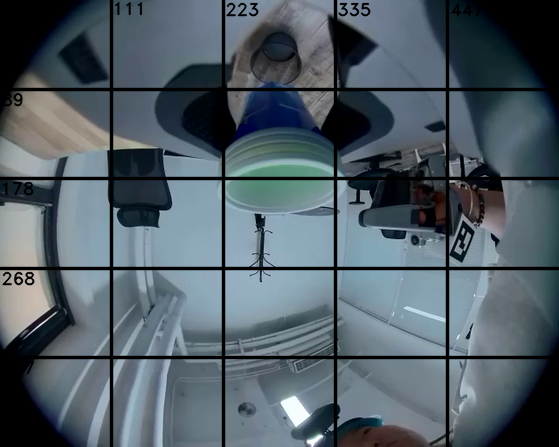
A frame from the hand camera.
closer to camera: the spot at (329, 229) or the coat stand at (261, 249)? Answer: coat stand at (261, 249)
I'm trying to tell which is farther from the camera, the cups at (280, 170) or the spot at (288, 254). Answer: spot at (288, 254)
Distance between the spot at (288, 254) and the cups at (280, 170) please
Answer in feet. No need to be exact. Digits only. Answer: 7
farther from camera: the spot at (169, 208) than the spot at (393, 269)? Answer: no
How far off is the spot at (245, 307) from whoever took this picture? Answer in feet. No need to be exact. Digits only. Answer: 6
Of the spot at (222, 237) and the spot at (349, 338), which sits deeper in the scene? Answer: spot at (349, 338)
